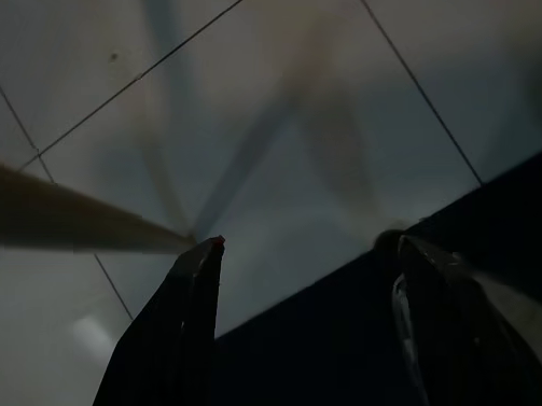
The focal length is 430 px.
the spot at (357, 150) z distance from camera (centimetres): 57.7
the spot at (254, 266) → the spot at (94, 301) length (centimetres): 27.2
the spot at (164, 97) depth (from camera) (centimetres): 63.3
further back: the spot at (254, 266) or the spot at (179, 336): spot at (254, 266)
proximity winner the spot at (154, 2) vs the spot at (406, 249): spot at (406, 249)
the spot at (94, 301) distance from viewpoint (centimetres): 68.0
3D distance between the spot at (179, 336) and the spot at (164, 97) (centimetres): 60.2
